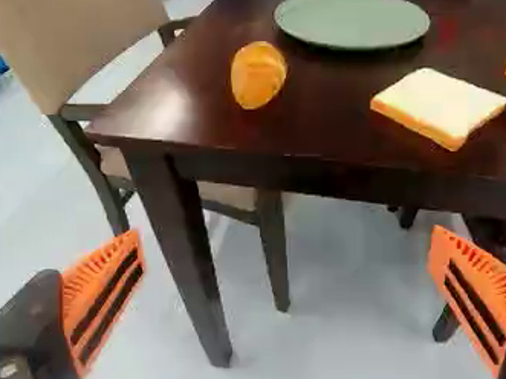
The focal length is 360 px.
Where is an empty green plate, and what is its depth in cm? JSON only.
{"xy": [352, 22], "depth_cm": 61.2}
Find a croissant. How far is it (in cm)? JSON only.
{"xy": [260, 74], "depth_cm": 42.1}
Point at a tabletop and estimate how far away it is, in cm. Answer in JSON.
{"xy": [240, 139], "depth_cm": 38.2}
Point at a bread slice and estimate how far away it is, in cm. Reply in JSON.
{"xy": [441, 107], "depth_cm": 39.4}
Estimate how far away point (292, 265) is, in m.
1.09
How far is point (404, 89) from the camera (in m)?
0.42
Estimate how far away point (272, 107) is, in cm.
42.5
